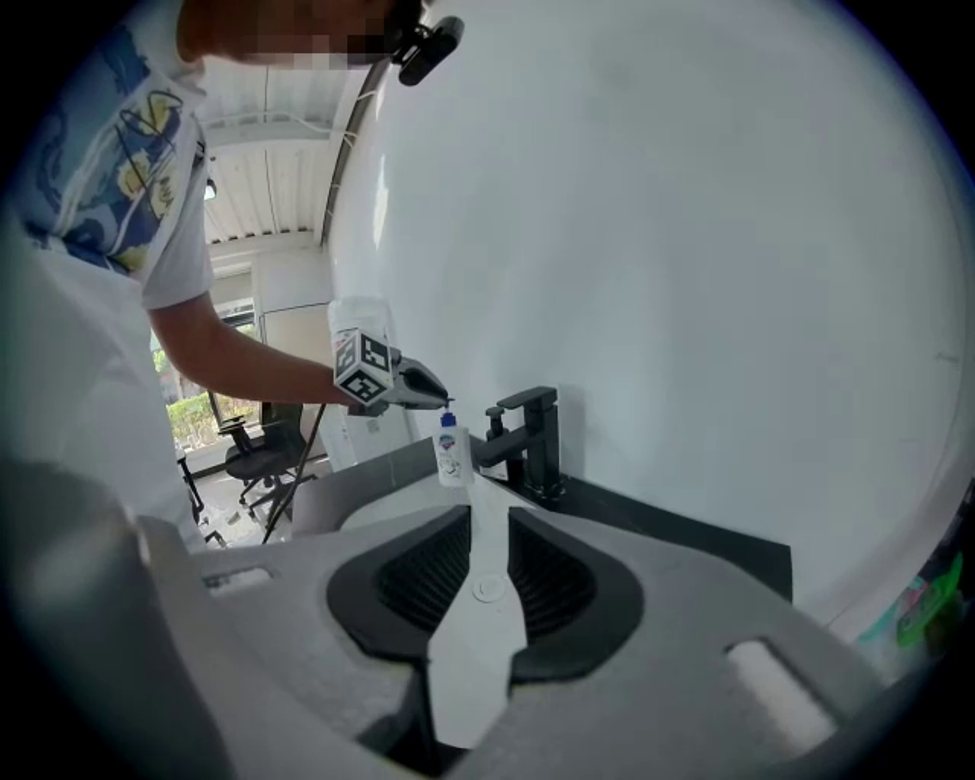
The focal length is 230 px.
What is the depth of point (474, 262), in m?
0.481
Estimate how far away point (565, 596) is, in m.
0.062
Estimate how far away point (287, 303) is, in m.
2.240
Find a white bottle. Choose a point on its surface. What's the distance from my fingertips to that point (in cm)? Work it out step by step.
Where the fingertips would meet: at (474, 498), depth: about 10.7 cm
White bottle: at (451, 442), depth: about 40.1 cm
Forward = object depth - fingertip depth = 40.1 - 10.7 = 29.4 cm
Right of the fingertips: about -5.9 cm
Down from the fingertips: about 4.1 cm
Distance = sqrt(forward^2 + right^2 + down^2) = sqrt(29.4^2 + (-5.9)^2 + 4.1^2) = 30.3 cm
